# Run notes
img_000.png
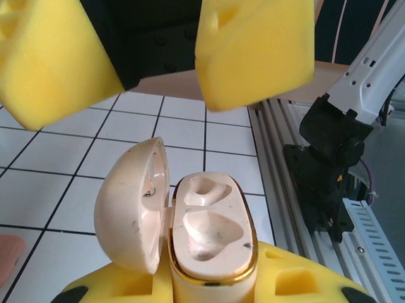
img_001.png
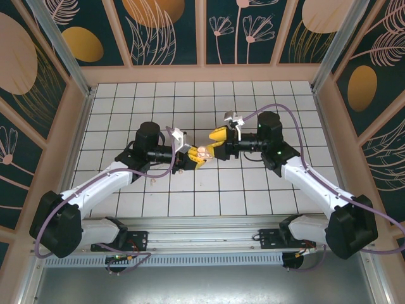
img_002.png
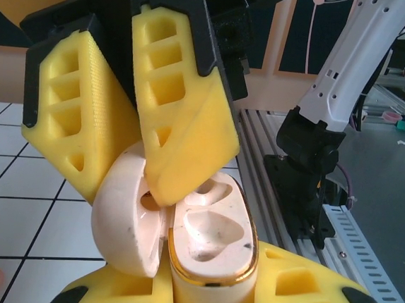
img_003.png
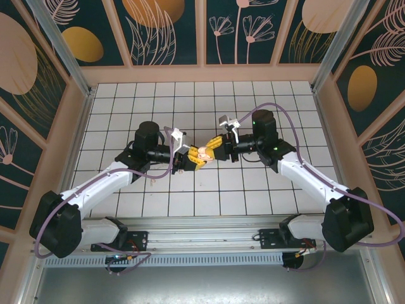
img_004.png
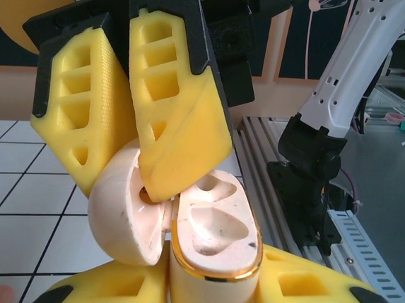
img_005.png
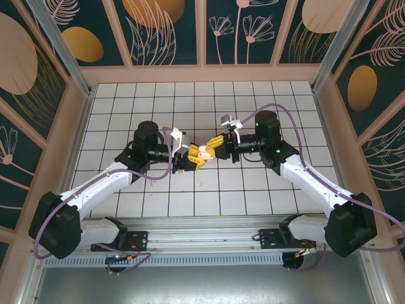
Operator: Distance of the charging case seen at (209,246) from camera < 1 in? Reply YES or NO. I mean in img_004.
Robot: NO
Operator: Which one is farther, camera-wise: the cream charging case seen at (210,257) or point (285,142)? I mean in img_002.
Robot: Point (285,142)
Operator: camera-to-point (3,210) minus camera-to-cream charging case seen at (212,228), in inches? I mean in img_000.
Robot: 11.3 in
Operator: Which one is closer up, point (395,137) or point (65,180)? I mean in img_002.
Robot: Point (65,180)
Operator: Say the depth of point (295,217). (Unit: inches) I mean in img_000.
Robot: 16.4 in
